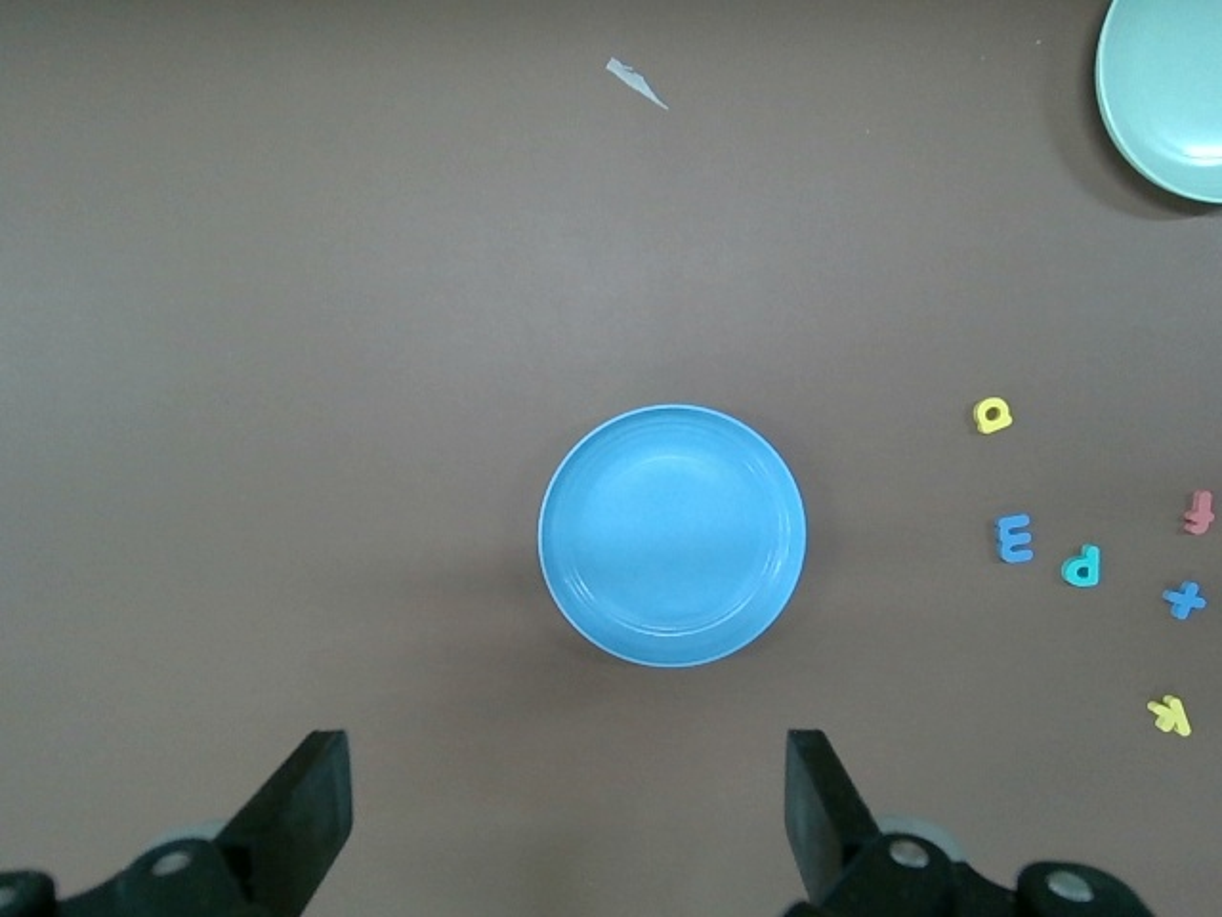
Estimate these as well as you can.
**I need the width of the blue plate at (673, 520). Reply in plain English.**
The physical width of the blue plate at (673, 520) comes out to 0.195 m.

